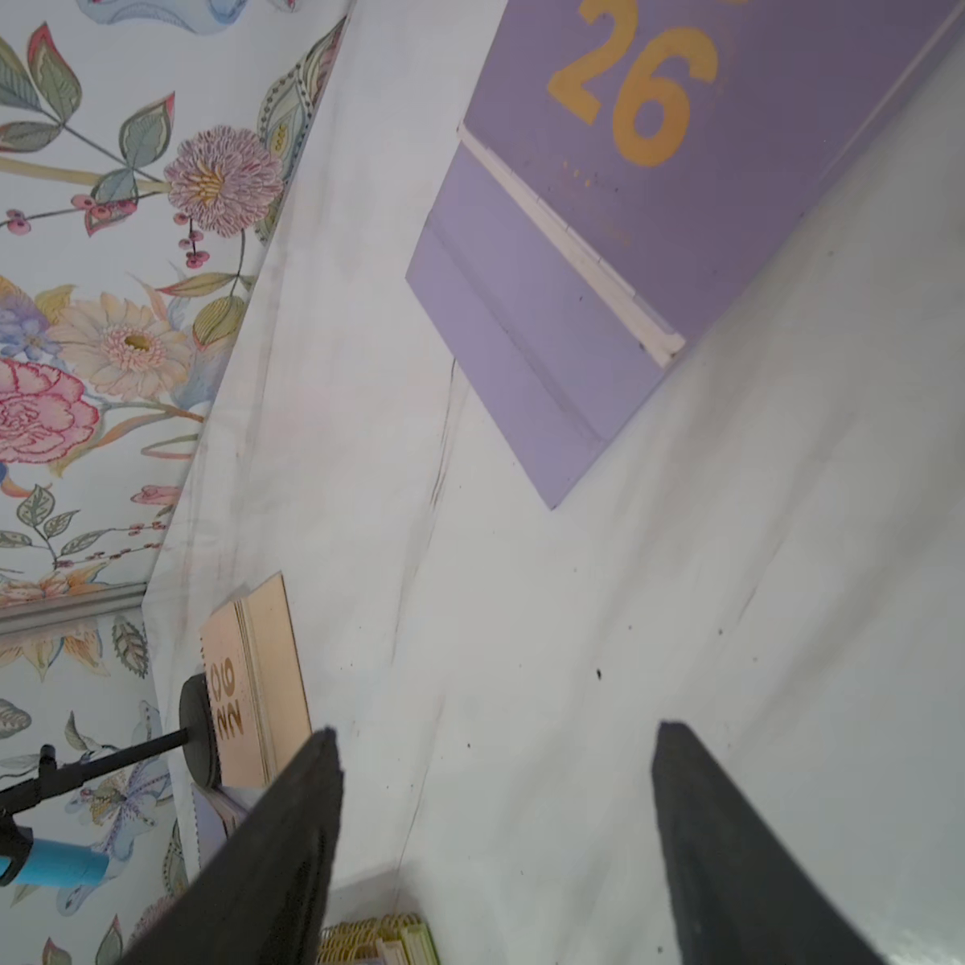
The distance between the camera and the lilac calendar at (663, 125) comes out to 0.172 meters.
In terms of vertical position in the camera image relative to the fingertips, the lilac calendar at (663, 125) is further up.
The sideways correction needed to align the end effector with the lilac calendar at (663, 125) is 0.053 meters right.
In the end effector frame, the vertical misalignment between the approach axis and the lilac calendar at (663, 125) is 0.101 meters up.
